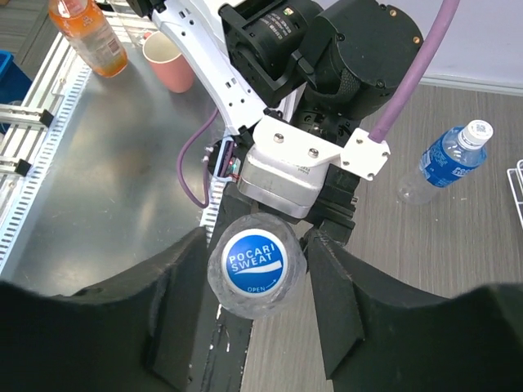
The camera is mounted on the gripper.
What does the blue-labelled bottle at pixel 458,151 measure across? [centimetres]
5.7 cm
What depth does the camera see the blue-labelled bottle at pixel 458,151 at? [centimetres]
40.9 cm
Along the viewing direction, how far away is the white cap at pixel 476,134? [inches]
15.2 in
